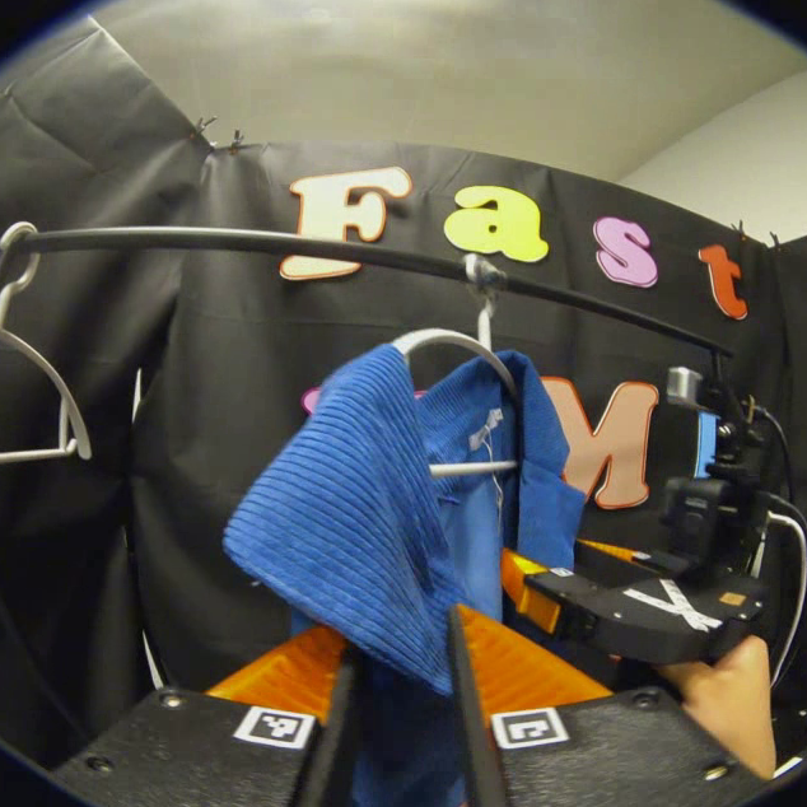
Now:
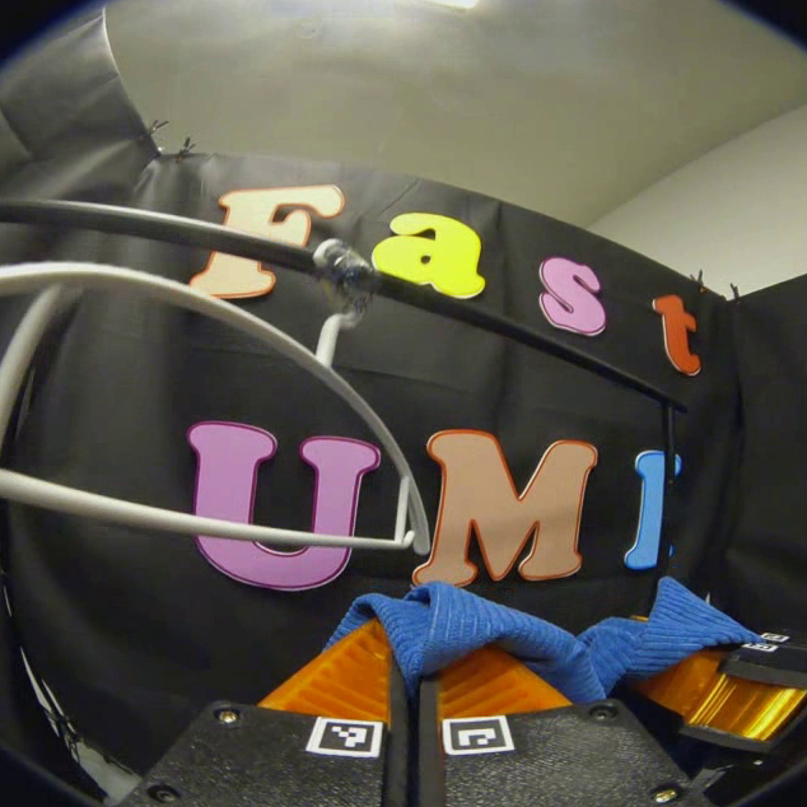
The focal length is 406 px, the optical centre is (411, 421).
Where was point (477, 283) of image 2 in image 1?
[542, 247]
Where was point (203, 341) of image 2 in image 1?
[303, 316]
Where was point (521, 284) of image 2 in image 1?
[579, 243]
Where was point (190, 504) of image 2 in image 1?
hidden
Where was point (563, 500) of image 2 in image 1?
[630, 436]
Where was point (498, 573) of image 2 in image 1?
[577, 502]
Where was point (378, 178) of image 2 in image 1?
[433, 154]
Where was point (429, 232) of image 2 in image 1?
[491, 203]
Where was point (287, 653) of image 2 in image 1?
hidden
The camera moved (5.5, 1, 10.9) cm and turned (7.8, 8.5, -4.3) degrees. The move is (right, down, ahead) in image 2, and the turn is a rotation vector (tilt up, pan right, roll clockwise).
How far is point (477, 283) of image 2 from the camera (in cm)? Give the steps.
Same point in image 1: (542, 247)
Lens distortion: too large to triangulate
Estimated depth ≈ 75.5 cm
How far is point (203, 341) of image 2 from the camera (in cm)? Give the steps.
Same point in image 1: (303, 316)
Lens distortion: too large to triangulate
Estimated depth ≈ 59.4 cm
